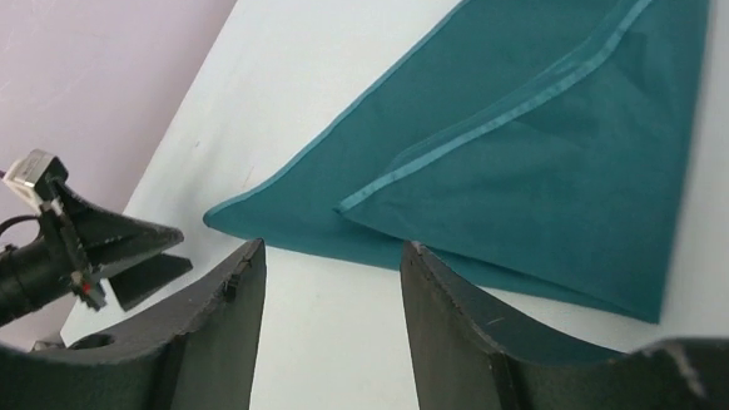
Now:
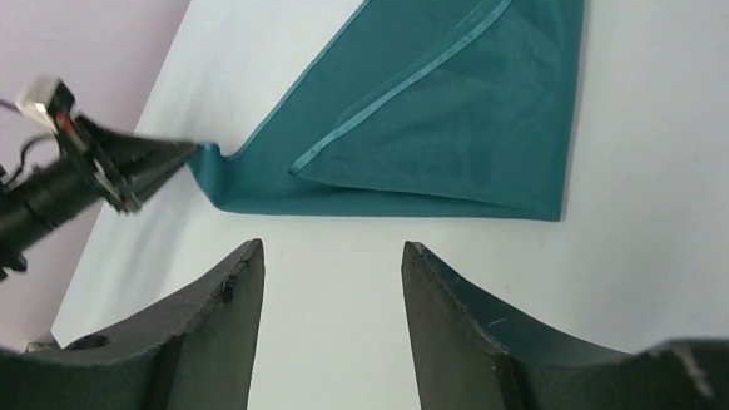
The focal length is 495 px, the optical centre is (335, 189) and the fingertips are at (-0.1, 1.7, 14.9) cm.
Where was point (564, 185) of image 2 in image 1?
[665, 284]
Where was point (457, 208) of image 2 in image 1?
[530, 286]
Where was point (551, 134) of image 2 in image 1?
[655, 221]
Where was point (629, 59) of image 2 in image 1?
out of view
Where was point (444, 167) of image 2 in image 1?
[517, 236]
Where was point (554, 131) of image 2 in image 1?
[658, 217]
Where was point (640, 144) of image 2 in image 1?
out of view
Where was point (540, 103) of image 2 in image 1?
[641, 181]
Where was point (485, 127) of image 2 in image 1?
[570, 198]
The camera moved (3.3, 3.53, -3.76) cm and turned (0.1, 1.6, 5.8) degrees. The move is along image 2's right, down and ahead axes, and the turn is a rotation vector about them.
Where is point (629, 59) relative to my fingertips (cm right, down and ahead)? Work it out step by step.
Match in image 1: out of view, so can't triangulate
Estimated depth ≈ 30.3 cm
Right of the camera ≈ 18.2 cm
Down from the camera ≈ -8.0 cm
From the fingertips = (right, down, depth) − fingertips = (18.2, -8.0, 30.3) − (-0.1, 1.7, 14.9) = (18.3, -9.7, 15.4) cm
Would the fingertips close on that exact spot? no
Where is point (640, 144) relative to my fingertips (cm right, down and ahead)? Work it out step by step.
Match in image 1: out of view, so can't triangulate
Estimated depth ≈ 28.3 cm
Right of the camera ≈ 17.7 cm
Down from the camera ≈ -2.5 cm
From the fingertips = (right, down, depth) − fingertips = (17.7, -2.5, 28.3) − (-0.1, 1.7, 14.9) = (17.8, -4.2, 13.4) cm
Would the fingertips close on that exact spot? no
